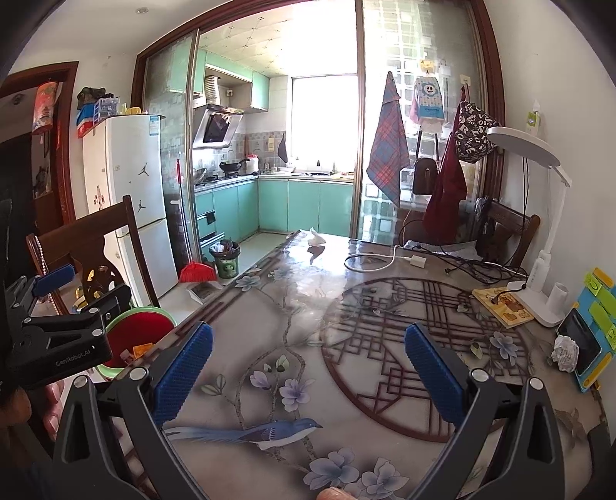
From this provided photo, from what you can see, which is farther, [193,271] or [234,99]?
[234,99]

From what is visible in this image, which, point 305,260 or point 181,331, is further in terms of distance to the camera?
point 305,260

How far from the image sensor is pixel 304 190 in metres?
2.76

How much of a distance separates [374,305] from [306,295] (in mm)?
142

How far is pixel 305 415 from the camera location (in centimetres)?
24.5

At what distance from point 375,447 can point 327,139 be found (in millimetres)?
3254

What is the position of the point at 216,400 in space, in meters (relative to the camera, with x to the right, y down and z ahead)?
(-0.120, 0.185, 0.253)

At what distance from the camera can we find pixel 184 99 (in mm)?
1305

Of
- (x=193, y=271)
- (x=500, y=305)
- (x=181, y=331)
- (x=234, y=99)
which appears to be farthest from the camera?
(x=234, y=99)

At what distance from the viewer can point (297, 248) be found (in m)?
0.72

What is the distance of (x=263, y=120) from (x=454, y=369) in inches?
146.47

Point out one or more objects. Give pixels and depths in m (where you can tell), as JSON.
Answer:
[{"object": "phone stand", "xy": [593, 334]}, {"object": "bench", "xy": [292, 307], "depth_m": 0.454}, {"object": "crumpled paper ball", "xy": [565, 353]}, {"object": "white tissue wad", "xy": [316, 239], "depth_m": 0.728}]

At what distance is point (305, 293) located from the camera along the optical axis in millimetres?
499

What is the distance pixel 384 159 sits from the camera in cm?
105.4

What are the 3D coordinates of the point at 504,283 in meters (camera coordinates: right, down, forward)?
(0.585, 0.072, 0.528)

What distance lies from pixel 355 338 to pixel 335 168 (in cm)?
293.1

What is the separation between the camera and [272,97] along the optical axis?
2.87 m

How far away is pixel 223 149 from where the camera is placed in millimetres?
2847
